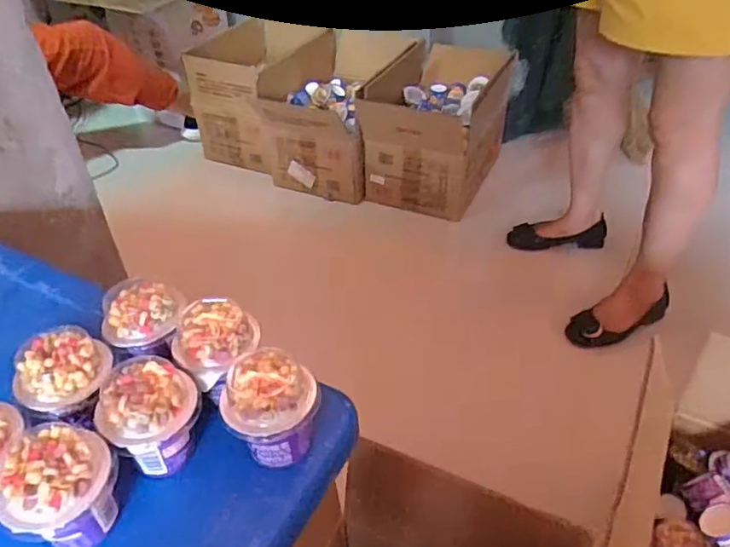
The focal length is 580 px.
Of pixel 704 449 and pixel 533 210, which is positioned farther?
pixel 533 210

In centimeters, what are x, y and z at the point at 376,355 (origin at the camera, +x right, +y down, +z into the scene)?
(3.5, 25.2, 176.4)

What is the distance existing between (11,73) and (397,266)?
115.8cm

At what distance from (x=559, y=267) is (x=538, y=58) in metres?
0.735

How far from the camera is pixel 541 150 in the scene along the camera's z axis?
1.509 m

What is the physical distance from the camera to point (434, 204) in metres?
1.464

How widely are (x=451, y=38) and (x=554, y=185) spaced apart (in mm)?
719

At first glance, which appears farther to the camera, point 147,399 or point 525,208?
point 525,208

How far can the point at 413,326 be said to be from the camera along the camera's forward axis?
1708 millimetres

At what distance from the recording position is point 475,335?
1.600 meters

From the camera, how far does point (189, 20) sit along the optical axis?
5.903 ft

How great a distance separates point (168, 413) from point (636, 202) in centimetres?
115.0

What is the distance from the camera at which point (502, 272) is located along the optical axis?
5.078 feet

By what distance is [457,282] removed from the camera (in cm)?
162.7

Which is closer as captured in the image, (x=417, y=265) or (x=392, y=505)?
(x=392, y=505)

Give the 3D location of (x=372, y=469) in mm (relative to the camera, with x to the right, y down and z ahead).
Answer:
(9, 231, 678)

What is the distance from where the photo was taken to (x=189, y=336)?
0.446 metres

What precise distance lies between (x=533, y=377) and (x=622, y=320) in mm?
378

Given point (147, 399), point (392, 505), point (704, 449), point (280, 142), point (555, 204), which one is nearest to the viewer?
point (147, 399)

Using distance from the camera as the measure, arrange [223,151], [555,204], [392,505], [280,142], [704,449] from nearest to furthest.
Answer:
[392,505], [704,449], [555,204], [280,142], [223,151]

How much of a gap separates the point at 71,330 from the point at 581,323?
3.287 feet

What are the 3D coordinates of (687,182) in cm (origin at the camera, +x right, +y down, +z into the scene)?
(54.9, -15.5, 98.2)

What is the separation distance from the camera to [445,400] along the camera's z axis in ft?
5.381
